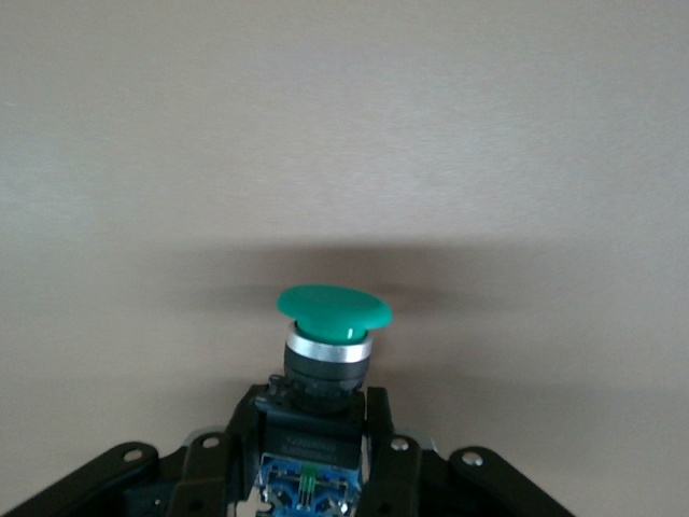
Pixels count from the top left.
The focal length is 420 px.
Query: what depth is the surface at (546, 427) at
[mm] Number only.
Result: 176
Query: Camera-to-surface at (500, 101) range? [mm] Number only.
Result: 165
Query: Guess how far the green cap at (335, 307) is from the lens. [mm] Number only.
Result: 137
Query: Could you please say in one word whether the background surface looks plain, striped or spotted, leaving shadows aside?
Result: Plain
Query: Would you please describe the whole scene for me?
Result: A black two-sided gripper reaches up from the bottom of the view, holding a push button with a rounded green top, a silver ring and a black body. Some blue parts are visible beneath it. Behind it is a plain, pale greyish-beige surface with soft, blurry shadows.
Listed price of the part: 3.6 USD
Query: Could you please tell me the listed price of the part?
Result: It is 3.6 USD.
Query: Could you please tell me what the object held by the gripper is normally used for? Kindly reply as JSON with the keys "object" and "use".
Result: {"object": "push button", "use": "pressing by hand to start or trigger a machine or circuit"}
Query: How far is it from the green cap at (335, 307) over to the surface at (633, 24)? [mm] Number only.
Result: 156
